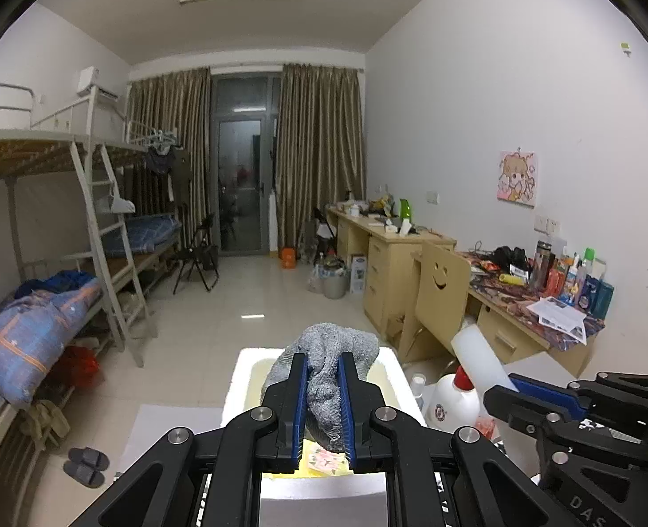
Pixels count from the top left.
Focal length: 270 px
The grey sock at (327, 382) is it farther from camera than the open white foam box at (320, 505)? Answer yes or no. no
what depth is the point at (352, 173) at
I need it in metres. 3.62 m
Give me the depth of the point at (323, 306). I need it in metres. 2.41 m
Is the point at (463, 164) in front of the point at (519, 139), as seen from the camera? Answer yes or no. no
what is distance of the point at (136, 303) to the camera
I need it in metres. 1.73 m
